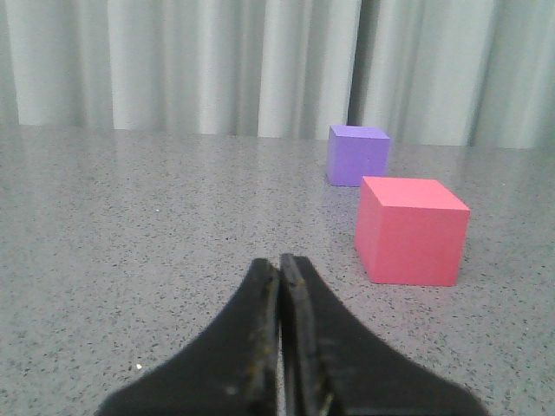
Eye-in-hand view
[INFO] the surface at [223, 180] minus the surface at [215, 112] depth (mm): -206
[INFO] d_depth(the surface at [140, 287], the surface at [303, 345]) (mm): 202
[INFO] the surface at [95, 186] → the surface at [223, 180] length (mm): 135
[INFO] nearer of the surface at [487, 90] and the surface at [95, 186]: surface at [95, 186]
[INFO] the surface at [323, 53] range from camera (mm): 680
